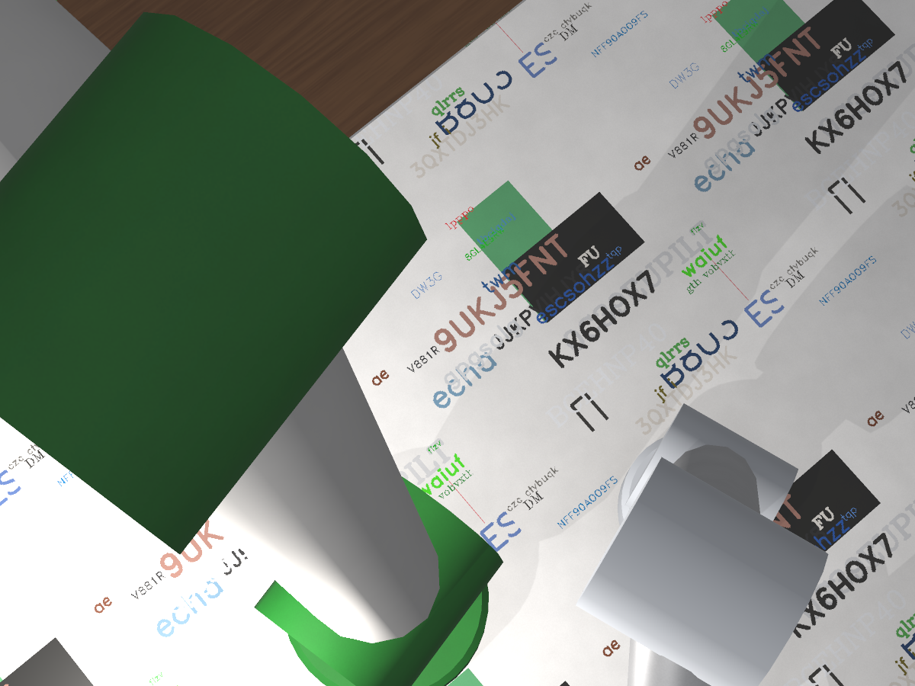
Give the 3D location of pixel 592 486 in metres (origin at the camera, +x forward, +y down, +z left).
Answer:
(1.096, 0.088, -0.082)

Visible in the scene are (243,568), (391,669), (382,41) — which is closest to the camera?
(391,669)

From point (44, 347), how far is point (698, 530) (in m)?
0.322

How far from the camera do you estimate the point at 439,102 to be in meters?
1.152

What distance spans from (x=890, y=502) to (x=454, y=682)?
28.6 cm

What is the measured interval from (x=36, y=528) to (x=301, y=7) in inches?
35.57

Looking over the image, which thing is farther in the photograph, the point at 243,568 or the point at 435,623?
the point at 243,568

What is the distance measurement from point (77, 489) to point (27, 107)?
0.658m

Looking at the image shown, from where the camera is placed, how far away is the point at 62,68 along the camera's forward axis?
482 mm

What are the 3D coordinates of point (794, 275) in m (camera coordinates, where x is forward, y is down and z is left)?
(1.126, -0.042, -0.211)

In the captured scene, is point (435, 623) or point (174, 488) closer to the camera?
point (174, 488)

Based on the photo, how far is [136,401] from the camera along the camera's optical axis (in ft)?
1.329

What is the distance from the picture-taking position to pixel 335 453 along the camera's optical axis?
555 mm

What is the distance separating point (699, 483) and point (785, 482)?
0.304 metres

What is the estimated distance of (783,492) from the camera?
0.965 meters

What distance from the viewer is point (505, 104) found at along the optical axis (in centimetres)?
115.2

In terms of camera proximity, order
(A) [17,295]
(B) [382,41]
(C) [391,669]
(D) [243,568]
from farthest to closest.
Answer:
1. (B) [382,41]
2. (D) [243,568]
3. (C) [391,669]
4. (A) [17,295]

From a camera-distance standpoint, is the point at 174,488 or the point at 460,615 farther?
the point at 460,615

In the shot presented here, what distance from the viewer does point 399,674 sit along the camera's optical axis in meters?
0.929

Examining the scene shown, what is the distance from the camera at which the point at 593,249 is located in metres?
1.130

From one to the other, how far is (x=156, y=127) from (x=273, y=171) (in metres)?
0.029

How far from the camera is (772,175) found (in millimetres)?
1141

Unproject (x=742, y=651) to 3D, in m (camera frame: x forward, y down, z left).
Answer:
(0.654, 0.112, -0.104)
